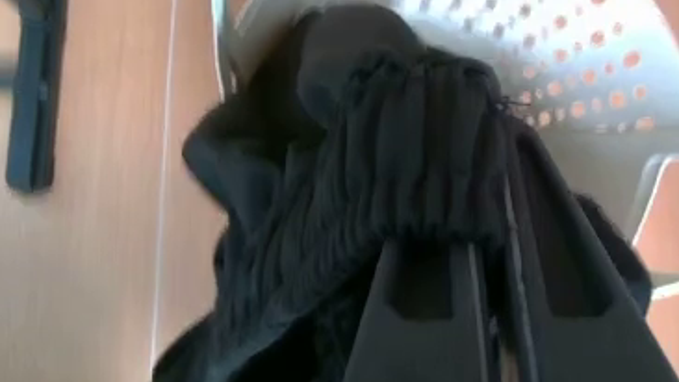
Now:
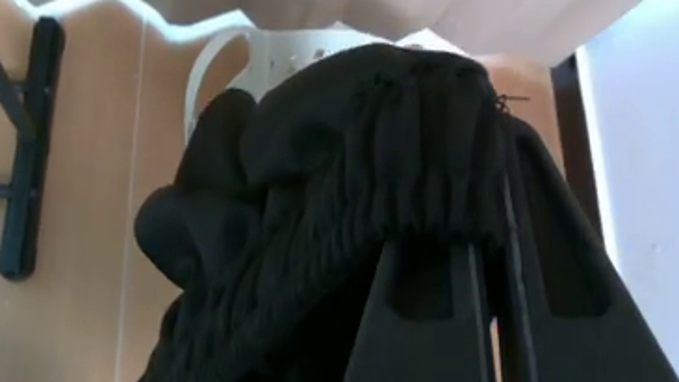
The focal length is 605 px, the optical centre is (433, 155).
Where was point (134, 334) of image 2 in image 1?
[176, 268]
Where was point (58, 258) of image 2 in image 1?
[81, 170]
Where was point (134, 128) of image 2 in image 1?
[172, 5]
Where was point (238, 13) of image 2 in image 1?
out of view
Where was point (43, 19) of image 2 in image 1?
out of view
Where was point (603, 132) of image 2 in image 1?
out of view
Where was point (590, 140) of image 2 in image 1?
out of view
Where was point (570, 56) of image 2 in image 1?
out of view
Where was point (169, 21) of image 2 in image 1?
out of view
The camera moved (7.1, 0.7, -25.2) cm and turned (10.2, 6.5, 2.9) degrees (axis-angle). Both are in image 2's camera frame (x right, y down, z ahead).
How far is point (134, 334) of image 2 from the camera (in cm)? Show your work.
Same point in image 1: (176, 268)
Lens distortion: small
Corrected for the turn = (176, 268) rotated by (-10.2, -6.5, -2.9) degrees = (83, 412)
Shift in y = 412 - 334 = 78 px
Pixels from centre = 412 - 155 = 257 px
Depth = (focal length · move down - pixels from centre · move ahead) / shift = (605 · 0.7 - 257 · (-25.2)) / 78 = (423.5 - (-6476.4)) / 78 = 6899.9 / 78 = 88.5 cm
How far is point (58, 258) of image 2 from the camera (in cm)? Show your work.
Same point in image 1: (81, 170)
Lens distortion: small
Corrected for the turn = (81, 170) rotated by (-10.2, -6.5, -2.9) degrees = (-24, 307)
Shift in x = -24 - 58 = -82 px
Pixels from centre = -24 - 433 = -457 px
Depth = (focal length · move right - pixels from centre · move ahead) / shift = (605 · 7.1 - (-457) · (-25.2)) / (-82) = (4295.5 - 11516.4) / (-82) = -7220.9 / (-82) = 88.1 cm
